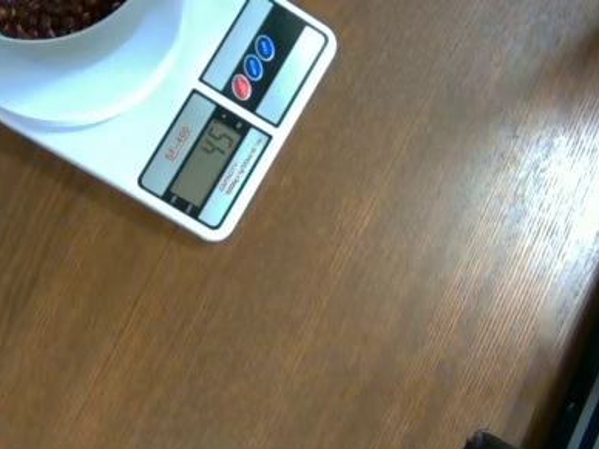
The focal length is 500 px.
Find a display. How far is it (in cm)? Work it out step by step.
Pixel: (219, 141)
Edges: (184, 198), (229, 126)
Size in pixels = √((229 - 184)² + (198 - 126)²) = 85 px
Actual size ≈ 5.1 cm
Distance from the camera = focal length × actual size / size in pixels = 500 × 5.1 / 85 = 30.0 cm
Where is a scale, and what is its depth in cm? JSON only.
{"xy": [164, 107], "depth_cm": 29.7}
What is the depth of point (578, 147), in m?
0.32
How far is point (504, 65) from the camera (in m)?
0.32
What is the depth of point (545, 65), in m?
0.32
